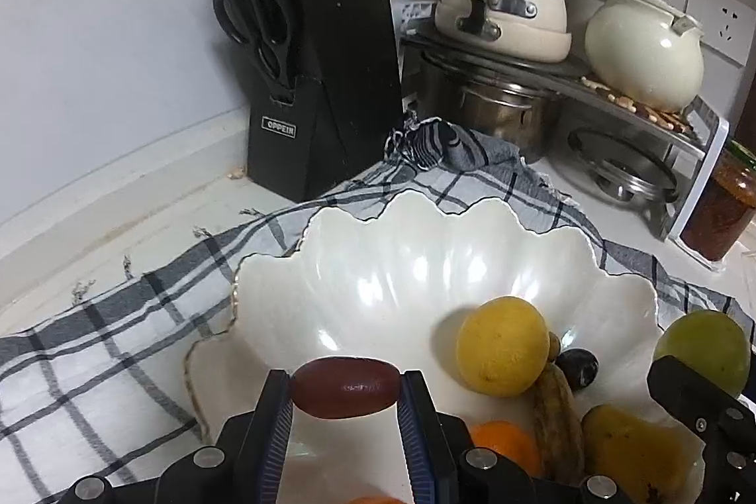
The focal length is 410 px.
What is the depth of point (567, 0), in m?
0.42
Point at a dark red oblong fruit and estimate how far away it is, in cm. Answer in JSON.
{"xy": [346, 386], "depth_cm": 11.4}
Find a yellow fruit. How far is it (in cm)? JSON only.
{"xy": [500, 345], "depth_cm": 20.2}
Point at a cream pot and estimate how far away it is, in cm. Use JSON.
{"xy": [643, 51], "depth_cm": 29.8}
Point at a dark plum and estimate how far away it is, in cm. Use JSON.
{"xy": [579, 367], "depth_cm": 21.8}
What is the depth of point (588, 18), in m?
0.41
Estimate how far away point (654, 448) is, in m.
0.15
